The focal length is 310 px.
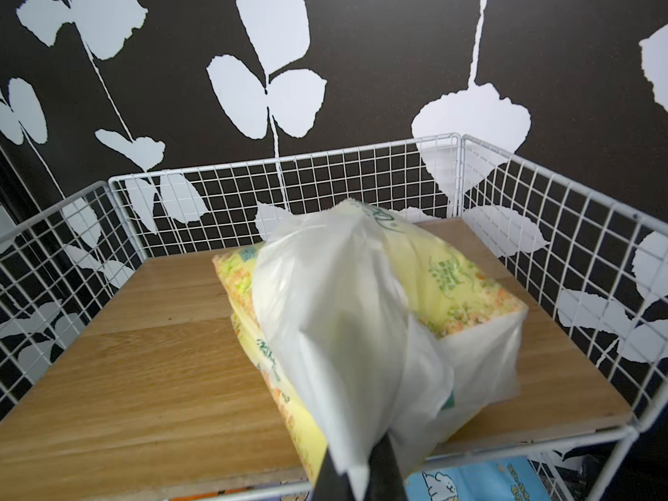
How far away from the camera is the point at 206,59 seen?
1.152ft

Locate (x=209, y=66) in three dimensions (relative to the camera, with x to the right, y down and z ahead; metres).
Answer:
(-0.135, -0.189, 0.353)

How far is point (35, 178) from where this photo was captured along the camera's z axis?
0.554 meters

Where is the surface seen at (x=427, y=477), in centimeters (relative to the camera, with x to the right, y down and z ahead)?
(6.5, 14.6, 21.0)

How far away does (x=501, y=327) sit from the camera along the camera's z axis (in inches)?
4.00

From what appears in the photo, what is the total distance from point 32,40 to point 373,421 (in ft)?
1.936

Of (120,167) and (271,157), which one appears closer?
(271,157)

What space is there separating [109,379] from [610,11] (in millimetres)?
408

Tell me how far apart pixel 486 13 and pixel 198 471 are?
342mm

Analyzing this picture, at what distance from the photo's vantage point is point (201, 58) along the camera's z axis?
1.156ft

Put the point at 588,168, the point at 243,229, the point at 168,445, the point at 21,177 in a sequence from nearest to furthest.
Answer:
the point at 168,445 → the point at 588,168 → the point at 243,229 → the point at 21,177

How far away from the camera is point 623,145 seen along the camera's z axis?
0.840ft

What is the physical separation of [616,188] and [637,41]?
112 millimetres

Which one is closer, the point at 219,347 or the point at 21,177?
the point at 219,347

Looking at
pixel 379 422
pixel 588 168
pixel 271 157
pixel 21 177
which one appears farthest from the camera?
pixel 21 177

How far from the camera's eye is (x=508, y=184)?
30.3 centimetres

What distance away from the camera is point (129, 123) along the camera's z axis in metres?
0.432

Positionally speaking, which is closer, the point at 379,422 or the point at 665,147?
the point at 379,422

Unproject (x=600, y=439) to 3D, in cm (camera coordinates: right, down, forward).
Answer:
(11.2, 7.4, 12.2)

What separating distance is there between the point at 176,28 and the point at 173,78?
49mm

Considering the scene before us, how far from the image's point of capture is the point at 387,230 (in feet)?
0.409

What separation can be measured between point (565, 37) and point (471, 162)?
0.113 metres

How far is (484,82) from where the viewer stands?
0.889 feet
